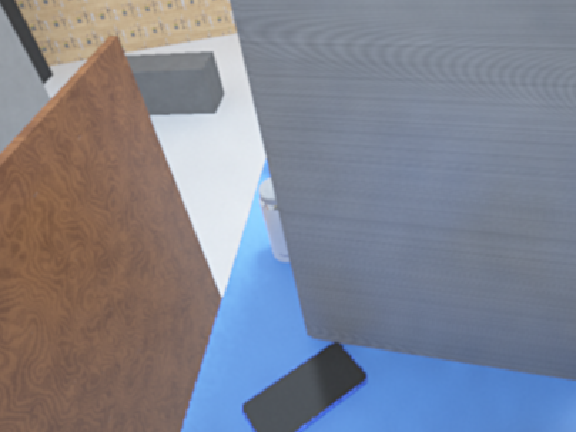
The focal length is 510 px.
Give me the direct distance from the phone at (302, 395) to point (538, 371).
0.307 m.

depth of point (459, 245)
0.524 m.

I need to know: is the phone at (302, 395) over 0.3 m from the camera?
Yes.

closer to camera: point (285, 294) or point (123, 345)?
Point (285, 294).

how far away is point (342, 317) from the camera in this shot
0.680 m.

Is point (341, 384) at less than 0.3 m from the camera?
No.

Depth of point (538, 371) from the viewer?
0.637 m.

